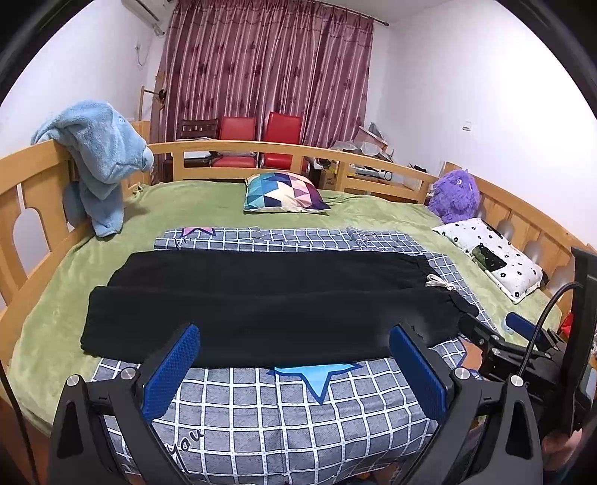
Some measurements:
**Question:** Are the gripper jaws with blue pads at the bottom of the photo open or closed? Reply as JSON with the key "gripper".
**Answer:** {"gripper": "open"}

**Question:** Who's closer to the camera, the white drawstring seen at (440,282) or the colourful pillow seen at (284,191)?
**Answer:** white drawstring

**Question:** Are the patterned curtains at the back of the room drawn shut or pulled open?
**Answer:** The curtains are drawn shut.

**Question:** From where this photo was taken, how far away is pixel (106,182) in cm? No need to be exact. Just the number.
**Answer:** 54

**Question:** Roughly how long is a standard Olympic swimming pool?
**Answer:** A standard Olympic swimming pool is 50 metres long.

**Question:** between pixel (113,199) and the grey checked sheet seen at (284,414) which is further from camera
**Answer:** pixel (113,199)

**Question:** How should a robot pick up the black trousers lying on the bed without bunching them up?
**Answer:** It should pinch the fabric near an edge and lift slowly, keeping the legs aligned.

